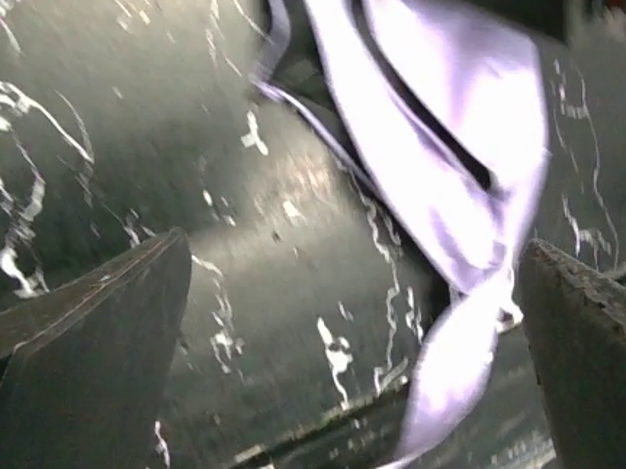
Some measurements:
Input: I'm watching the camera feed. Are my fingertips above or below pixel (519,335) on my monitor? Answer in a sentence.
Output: The fingertips appear above pixel (519,335) in the 2D image.
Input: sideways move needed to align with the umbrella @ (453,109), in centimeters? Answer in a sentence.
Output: The TCP must translate sideways to align with the umbrella @ (453,109), by 4.2 centimeters right.
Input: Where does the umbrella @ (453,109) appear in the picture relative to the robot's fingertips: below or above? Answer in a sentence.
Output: In the picture, the umbrella @ (453,109) is above the robot's fingertips.
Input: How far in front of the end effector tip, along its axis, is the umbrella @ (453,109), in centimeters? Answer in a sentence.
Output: Moving straight along its axis, the tool tip reaches the level of the umbrella @ (453,109) after 10.6 centimeters.
